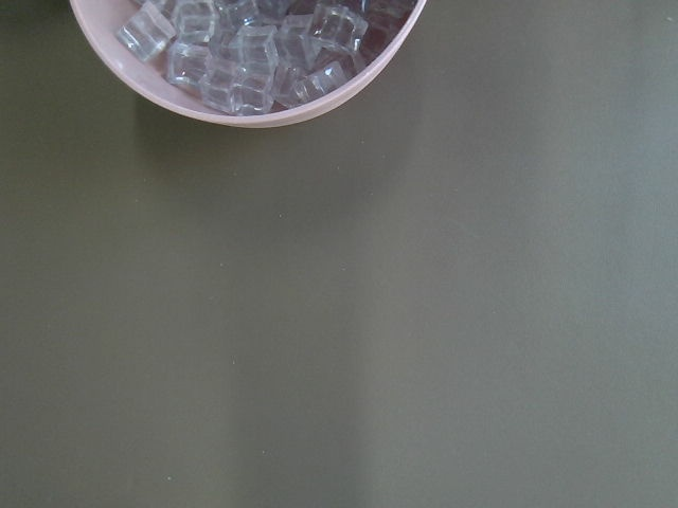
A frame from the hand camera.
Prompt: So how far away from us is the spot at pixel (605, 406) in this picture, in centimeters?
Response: 31.6 cm

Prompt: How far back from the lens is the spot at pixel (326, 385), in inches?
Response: 13.2 in

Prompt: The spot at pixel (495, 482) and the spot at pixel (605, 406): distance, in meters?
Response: 0.087 m

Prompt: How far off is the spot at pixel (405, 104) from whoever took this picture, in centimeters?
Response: 33.2 cm

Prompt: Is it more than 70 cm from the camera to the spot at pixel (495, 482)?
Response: no

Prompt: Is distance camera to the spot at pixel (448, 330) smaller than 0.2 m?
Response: no

